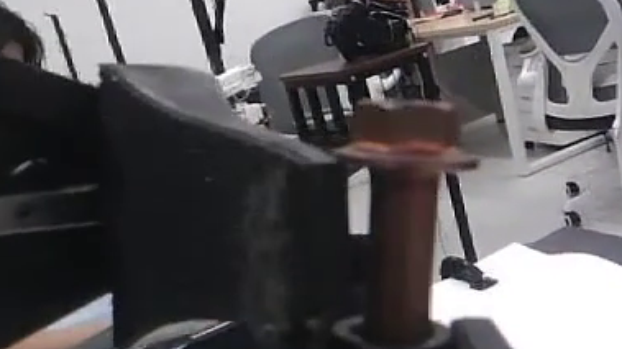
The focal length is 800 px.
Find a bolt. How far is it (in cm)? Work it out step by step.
Position in the image: (406, 141)
Edges: (408, 102), (408, 344)
Size in pixels = 344 - 102 = 242 px
Physical size: about 3.2 cm
Distance from the camera = focal length * physical size / size in pixels = 800 * 3.2 / 242 = 10.6 cm
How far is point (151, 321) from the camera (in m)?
0.148
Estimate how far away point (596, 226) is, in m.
2.933
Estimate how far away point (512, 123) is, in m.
3.864
